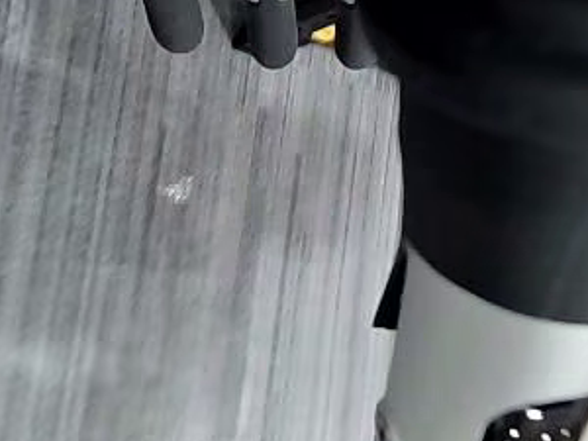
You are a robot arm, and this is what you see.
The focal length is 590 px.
Estimate how far from the lens pixel (412, 97) is.
about 7.0 centimeters
In the actual world, pixel (69, 118) is how far from pixel (447, 438)?
about 57.1 centimeters
I'd like the distance from the camera to pixel (142, 436).
about 64.0 centimeters
What's the 3D distance pixel (98, 293) to pixel (412, 97)?
about 58.9 centimeters
How far is pixel (91, 157) from me, looking through this camera?
about 60.7 centimeters
How far does the camera sit from pixel (347, 210)?
about 78.3 centimeters
Give me the depth of pixel (98, 293).
about 61.4 centimeters
